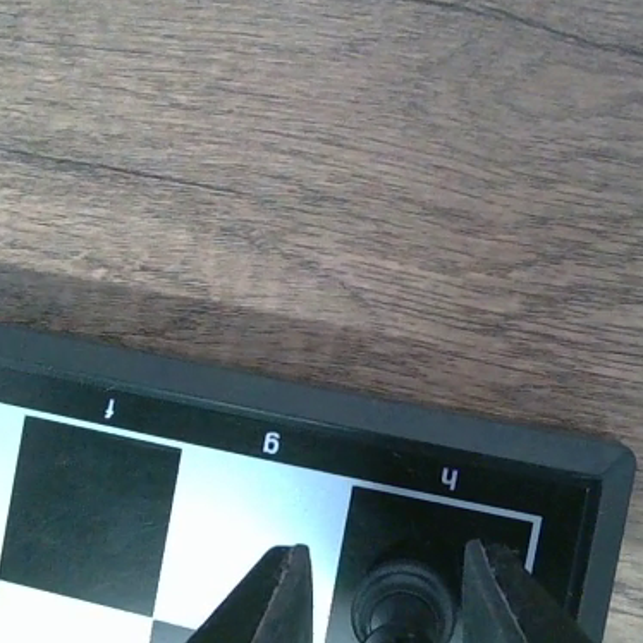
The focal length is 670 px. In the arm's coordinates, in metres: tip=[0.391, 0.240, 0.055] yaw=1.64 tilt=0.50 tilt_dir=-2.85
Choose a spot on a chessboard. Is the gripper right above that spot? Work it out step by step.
Chessboard: pixel (24, 557)
Spot straight below the gripper: (397, 557)
Gap right in the picture ≈ -0.070 m
Gap up in the picture ≈ -0.004 m
Picture right, in the arm's axes = (cos(yaw), sin(yaw)) = (cos(1.64), sin(1.64)) = (-0.069, 0.998)
Picture up, in the arm's axes = (-sin(yaw), cos(yaw)) = (-0.998, -0.069)
Move = gap right × picture right + gap up × picture up = -0.070 × (-0.069, 0.998) + (-0.004) × (-0.998, -0.069) = (0.009, -0.070) m
Target = tip + move = (0.391, 0.240) + (0.009, -0.070) = (0.400, 0.170) m
Distance to move = √(0.009² + (-0.070)²) = 0.071 m
Lined up (within 0.02 m)? 0.071 ≥ 0.02, so no
